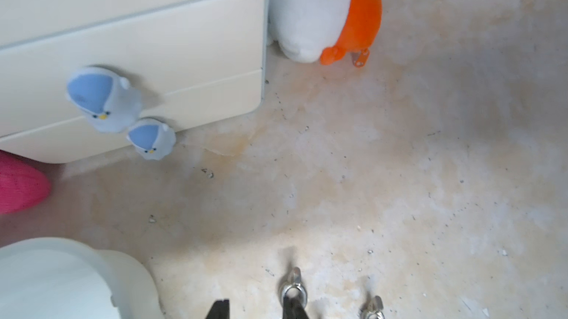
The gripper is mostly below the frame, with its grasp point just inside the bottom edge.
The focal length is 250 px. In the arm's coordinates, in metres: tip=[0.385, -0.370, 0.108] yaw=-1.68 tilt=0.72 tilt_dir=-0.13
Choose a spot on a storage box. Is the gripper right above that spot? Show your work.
Storage box: pixel (31, 312)
Where the gripper would land: (260, 277)
Error right in the picture: about -0.163 m
Error up in the picture: about -0.022 m
Picture right, in the arm's axes = (cos(yaw), sin(yaw)) = (cos(-1.68), sin(-1.68)) = (-0.109, -0.994)
Picture up, in the arm's axes = (-sin(yaw), cos(yaw)) = (0.994, -0.109)
Move = error right * picture right + error up * picture up = -0.163 * (-0.109, -0.994) + (-0.022) * (0.994, -0.109) = (-0.004, 0.164) m
Goal = tip + move = (0.385, -0.370) + (-0.004, 0.164) = (0.381, -0.206) m
Distance to move = sqrt((-0.004)^2 + 0.164^2) = 0.164 m
Lined up (within 0.02 m)? 0.164 >= 0.02, so no
